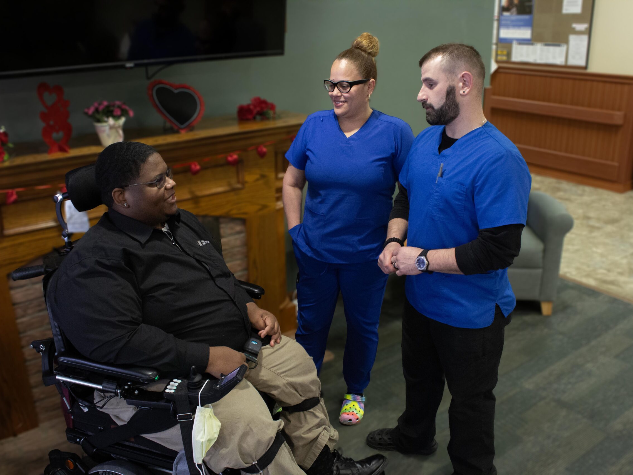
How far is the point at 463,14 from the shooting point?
361 cm

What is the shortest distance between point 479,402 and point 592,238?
3.14 meters

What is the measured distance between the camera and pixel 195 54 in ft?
8.28

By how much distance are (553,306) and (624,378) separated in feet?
2.45

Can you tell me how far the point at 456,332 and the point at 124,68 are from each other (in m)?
1.64

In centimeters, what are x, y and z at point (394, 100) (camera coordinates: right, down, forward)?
(47, -81, 352)

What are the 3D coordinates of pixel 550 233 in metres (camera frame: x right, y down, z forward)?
(1.26, -0.02, 3.17)

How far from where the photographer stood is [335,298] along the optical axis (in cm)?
234

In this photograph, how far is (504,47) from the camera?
20.4 ft

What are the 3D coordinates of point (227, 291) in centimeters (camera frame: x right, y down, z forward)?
(-28, 17, 187)

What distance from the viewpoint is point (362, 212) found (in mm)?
2121

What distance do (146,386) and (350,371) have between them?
1031 mm

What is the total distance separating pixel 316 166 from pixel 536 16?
4690mm

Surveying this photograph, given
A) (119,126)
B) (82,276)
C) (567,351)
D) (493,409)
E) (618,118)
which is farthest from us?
(618,118)

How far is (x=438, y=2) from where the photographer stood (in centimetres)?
350

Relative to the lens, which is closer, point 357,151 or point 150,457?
point 150,457

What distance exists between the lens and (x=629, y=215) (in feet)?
16.2

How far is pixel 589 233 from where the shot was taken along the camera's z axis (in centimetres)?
463

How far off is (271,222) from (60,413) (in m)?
1.27

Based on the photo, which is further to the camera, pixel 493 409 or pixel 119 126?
pixel 119 126

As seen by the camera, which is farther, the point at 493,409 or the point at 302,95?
the point at 302,95

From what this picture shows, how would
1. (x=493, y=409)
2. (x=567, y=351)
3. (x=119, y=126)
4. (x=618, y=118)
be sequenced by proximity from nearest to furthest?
(x=493, y=409)
(x=119, y=126)
(x=567, y=351)
(x=618, y=118)

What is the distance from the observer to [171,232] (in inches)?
73.2
